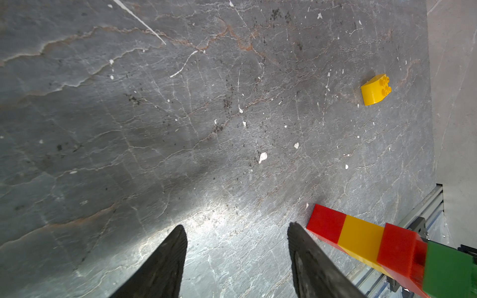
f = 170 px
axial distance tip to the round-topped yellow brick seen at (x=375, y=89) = 20.9 centimetres
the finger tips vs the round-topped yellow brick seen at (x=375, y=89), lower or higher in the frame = lower
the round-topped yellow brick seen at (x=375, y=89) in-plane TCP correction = right by 21.9 centimetres, up by 4.0 centimetres
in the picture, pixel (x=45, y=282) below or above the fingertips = below
